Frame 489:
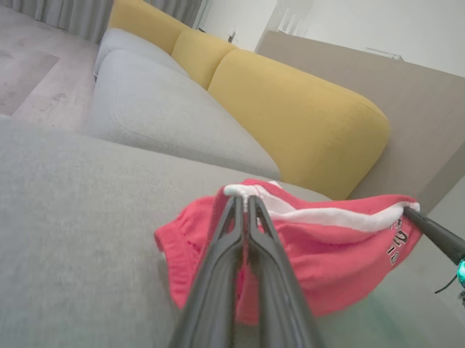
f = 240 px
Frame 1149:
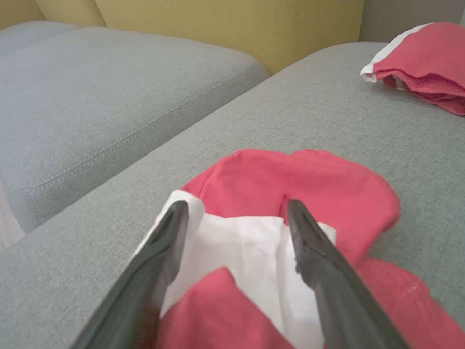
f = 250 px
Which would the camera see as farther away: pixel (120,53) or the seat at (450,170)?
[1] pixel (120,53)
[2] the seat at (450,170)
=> 1
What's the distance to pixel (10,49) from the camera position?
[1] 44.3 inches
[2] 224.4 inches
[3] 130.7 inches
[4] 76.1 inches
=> 1
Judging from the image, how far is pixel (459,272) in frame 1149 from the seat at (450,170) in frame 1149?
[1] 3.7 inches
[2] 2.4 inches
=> 1
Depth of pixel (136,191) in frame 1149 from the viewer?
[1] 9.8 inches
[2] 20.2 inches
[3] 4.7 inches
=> 1
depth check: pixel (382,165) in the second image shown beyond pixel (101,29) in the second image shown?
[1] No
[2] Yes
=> 1
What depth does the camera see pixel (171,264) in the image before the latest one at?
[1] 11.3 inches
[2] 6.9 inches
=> 2
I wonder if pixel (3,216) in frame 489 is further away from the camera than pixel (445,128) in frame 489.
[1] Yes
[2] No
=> 2
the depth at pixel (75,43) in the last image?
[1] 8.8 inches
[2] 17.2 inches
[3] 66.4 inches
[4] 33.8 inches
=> 4
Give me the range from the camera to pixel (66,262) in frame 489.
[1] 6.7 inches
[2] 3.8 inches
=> 1
